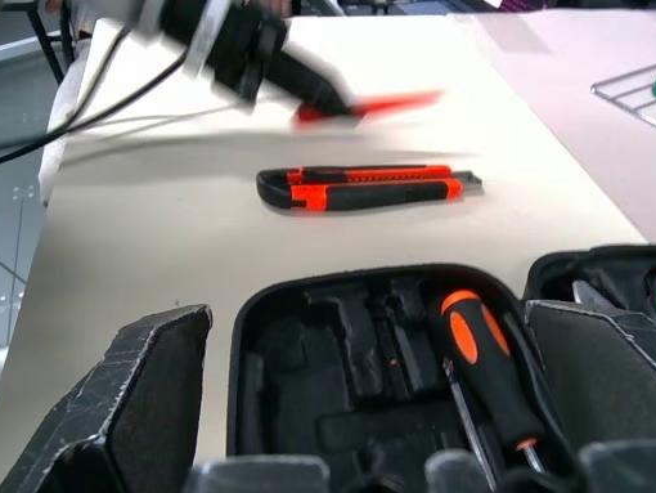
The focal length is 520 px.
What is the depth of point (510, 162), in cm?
38.4
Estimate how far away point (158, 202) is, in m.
0.331
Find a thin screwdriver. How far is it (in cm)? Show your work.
Position in the image: (484, 359)
Endpoints: (473, 392), (517, 374)
Size in pixels = sqrt((517 - 473)**2 + (392 - 374)**2) = 48 px
Actual size ~ 2.1 cm
Distance from the camera = focal length * actual size / size in pixels = 520 * 2.1 / 48 = 22.8 cm
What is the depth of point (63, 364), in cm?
24.5
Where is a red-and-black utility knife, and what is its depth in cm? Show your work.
Position in the image: (320, 189)
Endpoints: (257, 189), (480, 189)
Size in pixels = 480 - 257 = 223 px
Actual size ~ 15.2 cm
Distance from the camera = focal length * actual size / size in pixels = 520 * 15.2 / 223 = 35.4 cm
